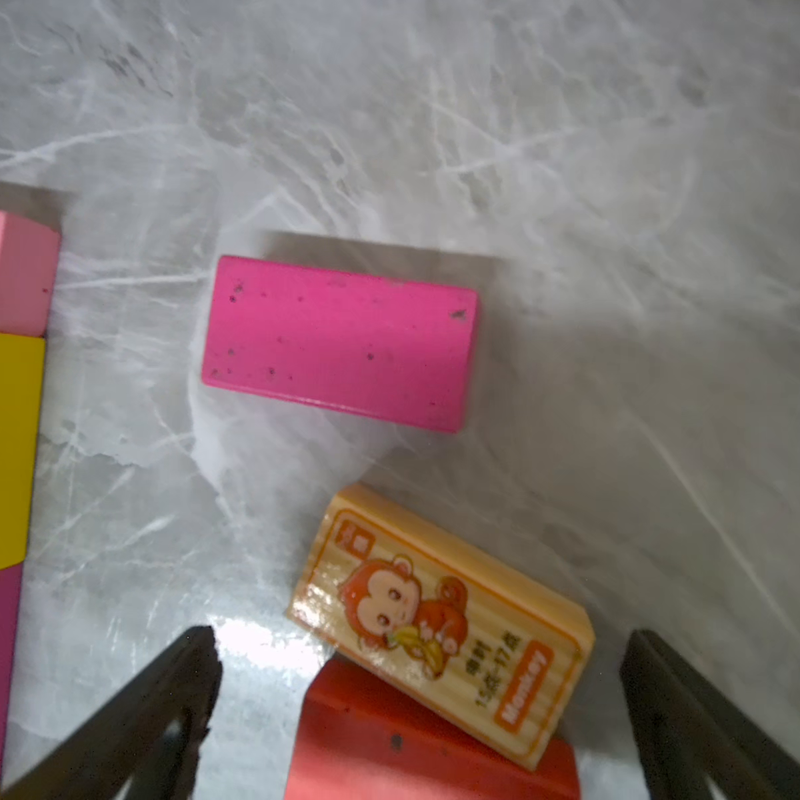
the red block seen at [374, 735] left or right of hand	Left
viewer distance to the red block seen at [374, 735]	10 cm
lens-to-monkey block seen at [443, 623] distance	10 cm
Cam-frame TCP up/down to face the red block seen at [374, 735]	Down
